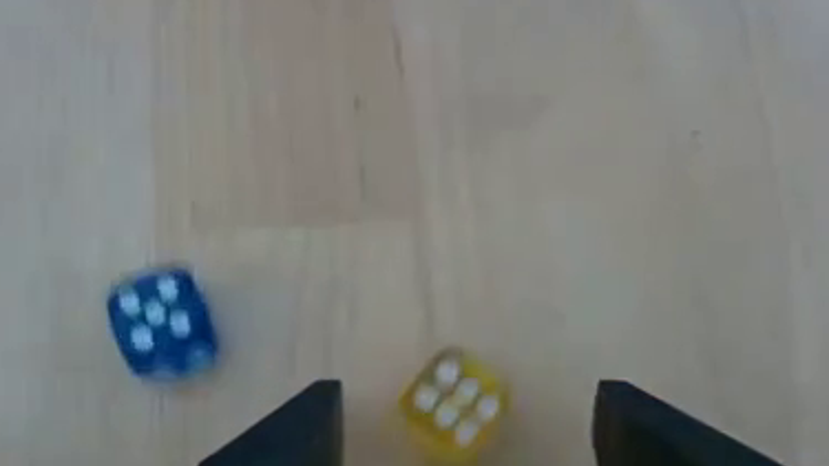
If the yellow die at <452, 407> is pushed straight away from the blue die at <160, 321>, which way does the yellow die at <452, 407> slide in the image, left or right? -> right
Would pushing the blue die at <160, 321> away from the yellow die at <452, 407> send it rightward in this image? -> no
